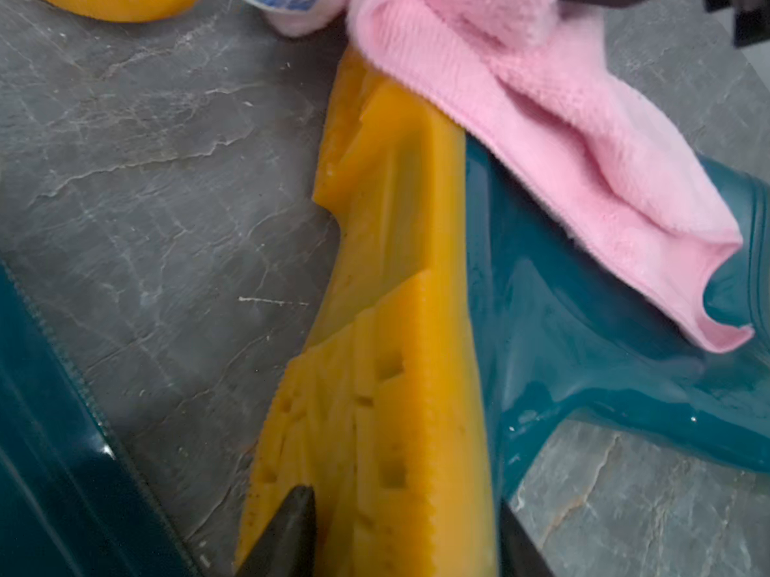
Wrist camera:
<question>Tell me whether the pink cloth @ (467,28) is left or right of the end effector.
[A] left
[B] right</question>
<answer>B</answer>
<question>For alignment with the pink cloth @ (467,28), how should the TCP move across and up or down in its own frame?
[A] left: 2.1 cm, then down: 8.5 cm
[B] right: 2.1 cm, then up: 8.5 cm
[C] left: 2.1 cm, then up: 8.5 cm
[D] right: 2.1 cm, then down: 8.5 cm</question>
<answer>B</answer>
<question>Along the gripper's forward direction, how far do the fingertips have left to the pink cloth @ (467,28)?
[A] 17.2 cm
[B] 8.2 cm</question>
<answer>B</answer>
